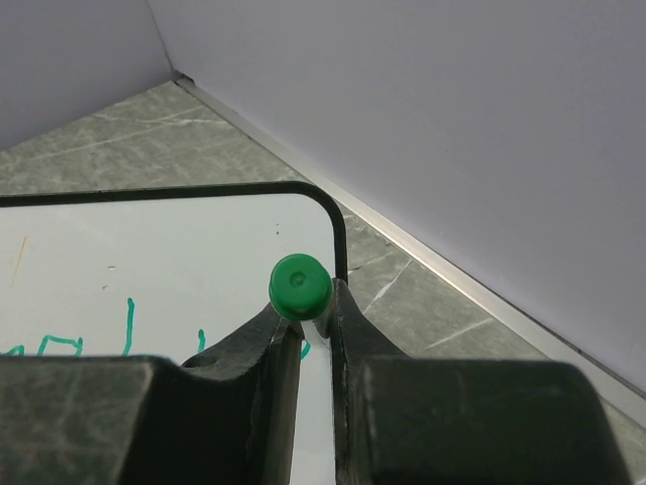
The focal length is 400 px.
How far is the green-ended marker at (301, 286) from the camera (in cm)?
9.1
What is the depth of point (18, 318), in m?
0.20
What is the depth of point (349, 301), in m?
0.12
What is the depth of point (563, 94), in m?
0.24
